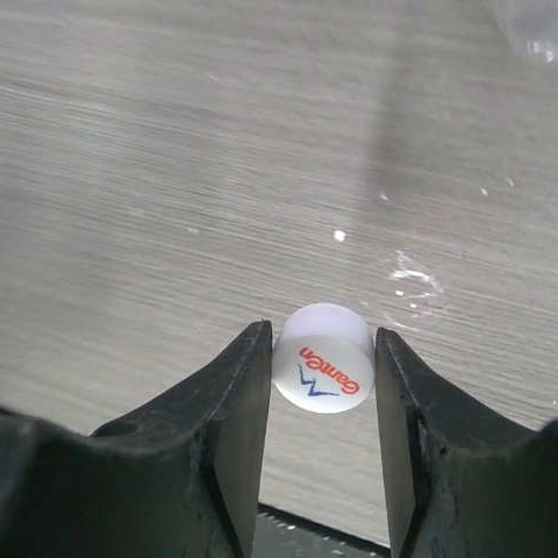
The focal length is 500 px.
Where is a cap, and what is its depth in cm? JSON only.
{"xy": [322, 372], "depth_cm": 14.4}
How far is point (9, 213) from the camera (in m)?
0.297
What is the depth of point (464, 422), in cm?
7.8
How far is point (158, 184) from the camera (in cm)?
26.4
